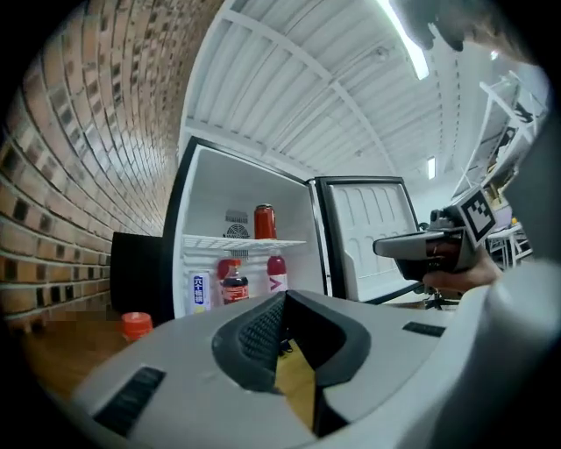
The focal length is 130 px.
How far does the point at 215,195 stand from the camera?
424 millimetres

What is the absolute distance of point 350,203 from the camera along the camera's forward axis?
0.426 meters

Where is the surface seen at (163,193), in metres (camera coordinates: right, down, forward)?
(-1.392, -0.355, 1.230)

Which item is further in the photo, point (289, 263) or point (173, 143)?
point (173, 143)

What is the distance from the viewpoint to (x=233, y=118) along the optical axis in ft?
4.813

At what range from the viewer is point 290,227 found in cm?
50.8

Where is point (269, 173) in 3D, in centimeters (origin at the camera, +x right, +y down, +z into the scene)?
(-3.6, -14.6, 36.7)

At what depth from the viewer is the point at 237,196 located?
46.1 centimetres

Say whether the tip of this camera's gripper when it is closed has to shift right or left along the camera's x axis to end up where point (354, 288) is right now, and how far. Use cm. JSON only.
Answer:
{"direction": "right", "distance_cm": 18.8}

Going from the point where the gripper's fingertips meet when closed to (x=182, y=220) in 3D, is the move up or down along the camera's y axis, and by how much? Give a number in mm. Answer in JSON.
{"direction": "up", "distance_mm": 58}

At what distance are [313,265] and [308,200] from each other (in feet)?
0.733

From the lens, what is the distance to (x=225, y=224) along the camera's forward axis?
0.444m

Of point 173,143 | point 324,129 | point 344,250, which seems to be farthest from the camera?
point 324,129

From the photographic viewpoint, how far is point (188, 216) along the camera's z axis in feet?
1.197

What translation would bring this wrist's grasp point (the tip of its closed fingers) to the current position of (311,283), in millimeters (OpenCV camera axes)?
(88, 142, 292)

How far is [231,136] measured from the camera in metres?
1.672

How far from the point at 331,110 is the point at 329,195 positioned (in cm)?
185.4

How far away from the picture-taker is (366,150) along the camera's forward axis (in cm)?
213.7

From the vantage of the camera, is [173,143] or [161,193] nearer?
[173,143]

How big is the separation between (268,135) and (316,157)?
1.017 meters

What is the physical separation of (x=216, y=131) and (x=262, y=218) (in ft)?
6.309

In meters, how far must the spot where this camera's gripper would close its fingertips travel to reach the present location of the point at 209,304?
0.260

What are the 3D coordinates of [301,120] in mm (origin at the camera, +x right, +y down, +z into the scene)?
(284, -1458, 1585)

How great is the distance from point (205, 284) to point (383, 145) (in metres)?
3.106

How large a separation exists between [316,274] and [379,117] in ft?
8.041

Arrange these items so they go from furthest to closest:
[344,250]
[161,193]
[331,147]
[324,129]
1. [331,147]
2. [324,129]
3. [161,193]
4. [344,250]

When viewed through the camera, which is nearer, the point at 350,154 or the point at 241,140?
the point at 241,140
